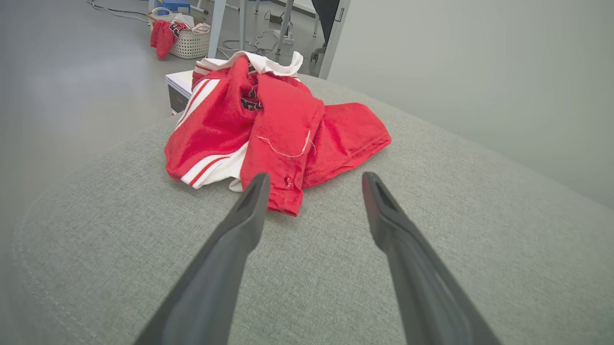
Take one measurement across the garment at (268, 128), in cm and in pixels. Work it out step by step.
Actual span ≈ 19.0 cm
Endpoints: (191, 100), (362, 163)
Span in the image = √((362 − 191)² + (163 − 100)²) = 182 px
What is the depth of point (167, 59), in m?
1.20
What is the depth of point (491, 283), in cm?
19.8
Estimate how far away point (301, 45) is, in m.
1.87
